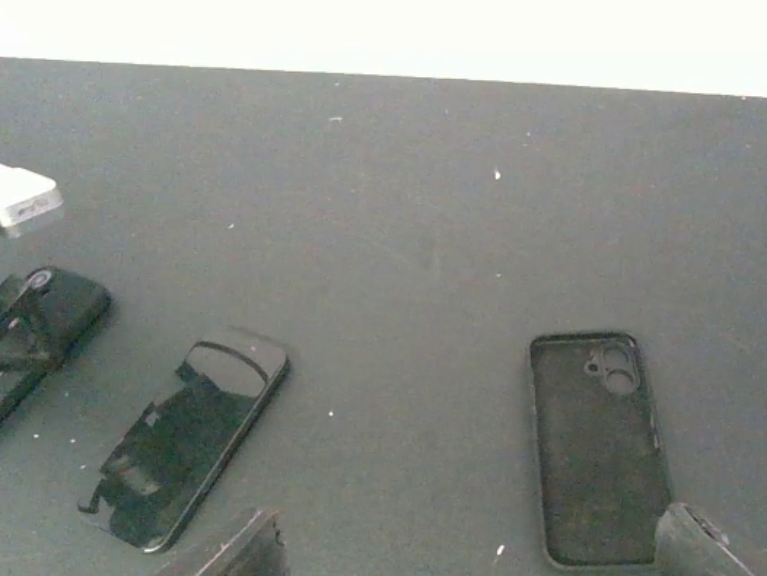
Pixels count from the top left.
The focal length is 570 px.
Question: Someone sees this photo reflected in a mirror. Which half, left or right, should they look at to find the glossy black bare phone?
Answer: Right.

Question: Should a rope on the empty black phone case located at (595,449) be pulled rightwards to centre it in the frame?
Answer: No.

